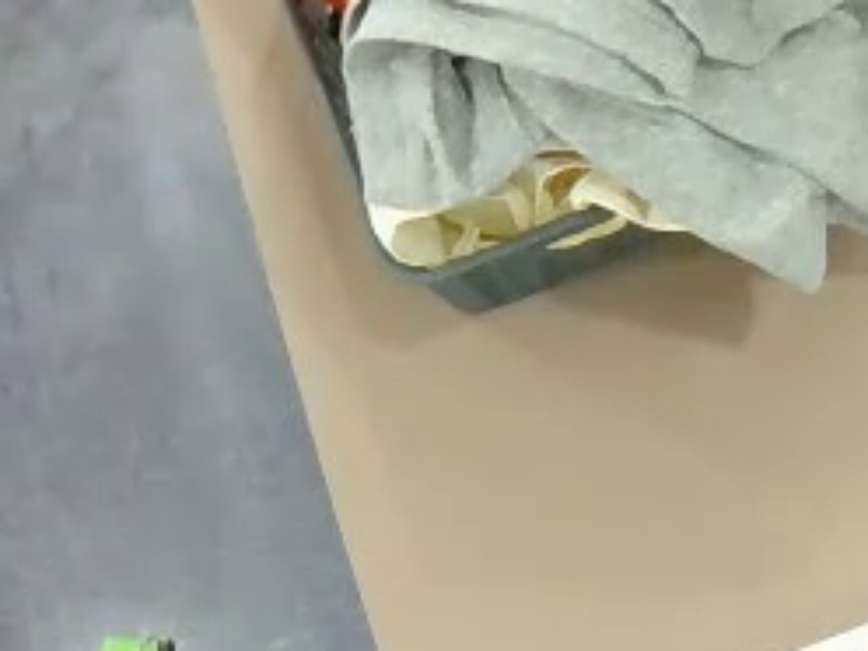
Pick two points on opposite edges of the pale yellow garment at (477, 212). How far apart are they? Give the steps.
True size ≈ 10.7 cm
Opposite edges: (375, 229), (624, 188)
Size in the image = √((624 - 375)² + (229 - 188)²) = 252 px
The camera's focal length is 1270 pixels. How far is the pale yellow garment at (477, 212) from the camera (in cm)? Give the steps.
Depth = focal length × true size / size in the image = 1270 × 10.7 / 252 = 53.9 cm
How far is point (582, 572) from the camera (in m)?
0.635
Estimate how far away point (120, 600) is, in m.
1.555
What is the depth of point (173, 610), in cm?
154.1
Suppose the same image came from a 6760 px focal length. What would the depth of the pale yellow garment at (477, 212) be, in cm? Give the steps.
Depth = focal length × true size / size in the image = 6760 × 10.7 / 252 = 287.0 cm
